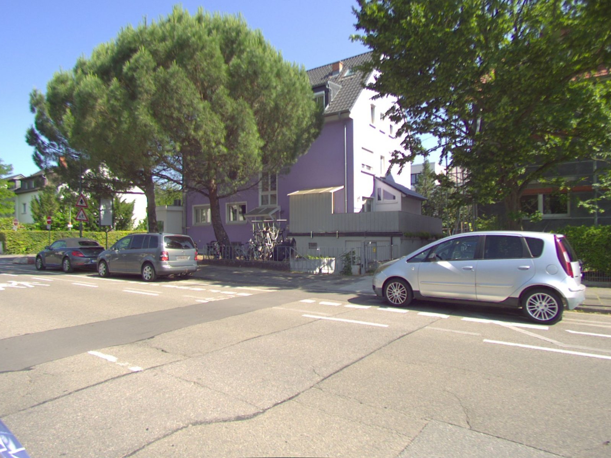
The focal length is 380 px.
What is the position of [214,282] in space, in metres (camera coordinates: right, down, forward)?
(-3.22, 1.83, 13.28)

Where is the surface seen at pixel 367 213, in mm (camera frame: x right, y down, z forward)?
(2928, -703, 18389)

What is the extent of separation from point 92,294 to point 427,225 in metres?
17.1

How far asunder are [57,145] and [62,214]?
16.9 metres

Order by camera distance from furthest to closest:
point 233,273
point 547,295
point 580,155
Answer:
point 233,273, point 580,155, point 547,295

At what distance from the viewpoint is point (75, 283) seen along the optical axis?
40.5 feet

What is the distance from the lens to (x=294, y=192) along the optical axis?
2240 centimetres

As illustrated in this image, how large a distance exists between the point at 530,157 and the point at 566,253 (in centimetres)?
407

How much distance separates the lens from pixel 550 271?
21.3ft

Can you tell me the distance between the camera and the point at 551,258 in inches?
256

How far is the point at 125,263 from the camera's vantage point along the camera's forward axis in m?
13.1

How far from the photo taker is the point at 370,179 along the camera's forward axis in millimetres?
22208

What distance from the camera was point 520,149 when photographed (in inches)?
389

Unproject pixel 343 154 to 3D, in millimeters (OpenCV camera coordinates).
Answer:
(2053, -3955, 20714)

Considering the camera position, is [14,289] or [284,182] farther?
[284,182]

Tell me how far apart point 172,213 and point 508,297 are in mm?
24503

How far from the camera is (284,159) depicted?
15.4 meters

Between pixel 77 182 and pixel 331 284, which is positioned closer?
pixel 331 284

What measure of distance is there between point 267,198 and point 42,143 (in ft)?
44.8

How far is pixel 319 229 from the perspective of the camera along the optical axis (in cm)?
1982

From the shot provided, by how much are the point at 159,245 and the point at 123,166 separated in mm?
5959

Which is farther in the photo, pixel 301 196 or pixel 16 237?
pixel 16 237

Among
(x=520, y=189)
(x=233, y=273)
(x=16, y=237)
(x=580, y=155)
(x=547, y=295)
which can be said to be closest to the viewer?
(x=547, y=295)
